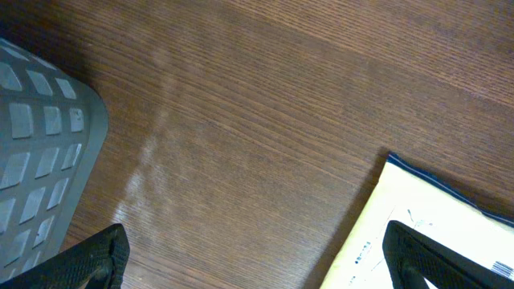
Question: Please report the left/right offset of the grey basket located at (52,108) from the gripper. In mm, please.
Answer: 139 mm to the left or so.

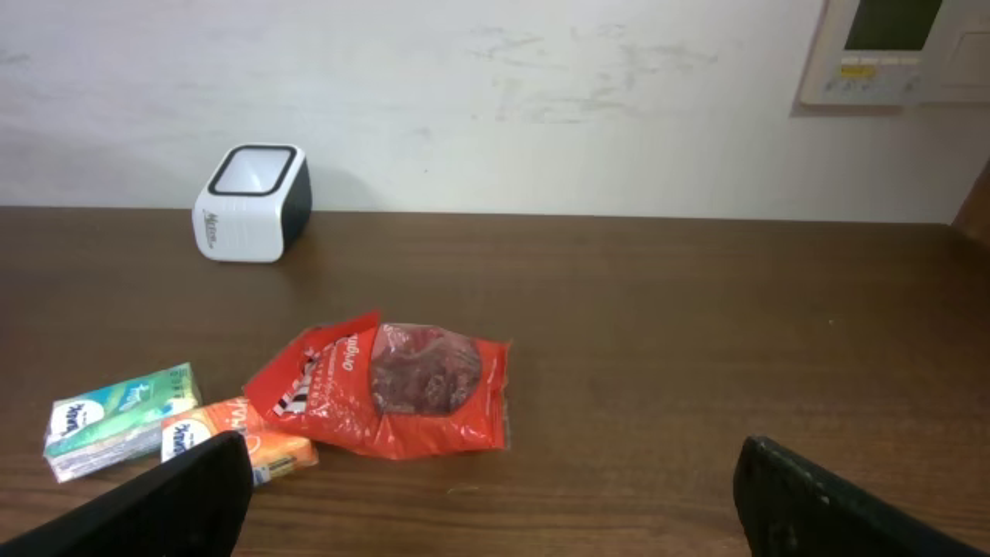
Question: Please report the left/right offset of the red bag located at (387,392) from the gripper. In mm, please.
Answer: 64 mm to the left or so.

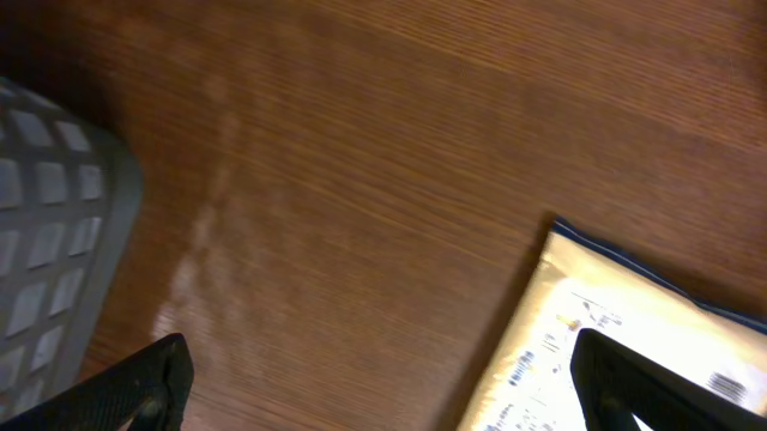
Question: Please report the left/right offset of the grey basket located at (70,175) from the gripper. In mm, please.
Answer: 153 mm to the left or so.

